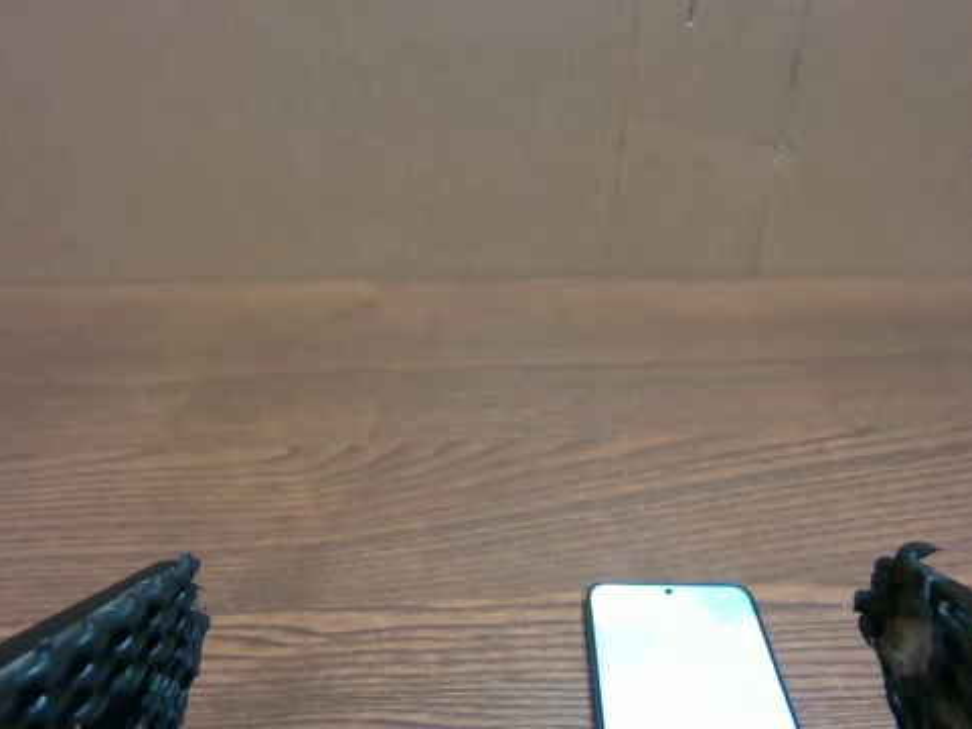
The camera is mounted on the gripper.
- From the fingertips, how far forward (along the gripper axis) is the phone at pixel [681, 653]? [m] No need to be exact.
- ~0.12 meters
- The phone at pixel [681, 653]: does the gripper go up or down in its camera picture to point straight at it?
- down
- If I wanted my jaws lined up with the phone at pixel [681, 653], how far would I slide sideways? [m] No need to be exact.
- 0.07 meters to the right
